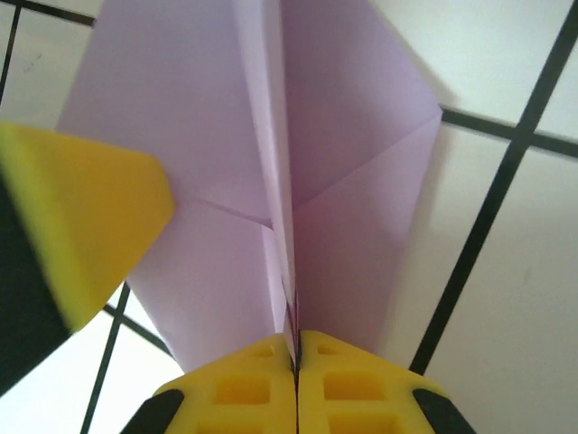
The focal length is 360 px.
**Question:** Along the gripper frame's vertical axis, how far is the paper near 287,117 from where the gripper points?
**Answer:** up by 52 millimeters

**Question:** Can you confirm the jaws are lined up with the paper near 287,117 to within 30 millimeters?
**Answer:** nope

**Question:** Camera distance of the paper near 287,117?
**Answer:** 106 millimeters

